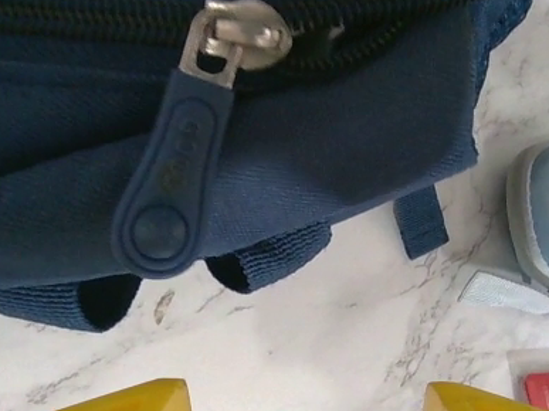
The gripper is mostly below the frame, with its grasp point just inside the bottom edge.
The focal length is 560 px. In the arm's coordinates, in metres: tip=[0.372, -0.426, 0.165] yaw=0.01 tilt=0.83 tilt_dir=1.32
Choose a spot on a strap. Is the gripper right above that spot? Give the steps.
Strap: pixel (420, 217)
Going straight down, the gripper lands at: (213, 400)
Error right in the picture ≈ 0.094 m
Error up in the picture ≈ 0.086 m
Picture right, in the arm's axes = (cos(yaw), sin(yaw)) = (cos(0.01), sin(0.01)) = (1.000, 0.010)
Picture up, in the arm's axes = (-sin(yaw), cos(yaw)) = (-0.010, 1.000)
Move = error right · picture right + error up · picture up = 0.094 · (1.000, 0.010) + 0.086 · (-0.010, 1.000) = (0.093, 0.087) m
New position = tip + move = (0.372, -0.426) + (0.093, 0.087) = (0.465, -0.339) m
Distance to move = √(0.093² + 0.087²) = 0.127 m
Lined up (within 0.02 m)? 0.127 ≥ 0.02, so no
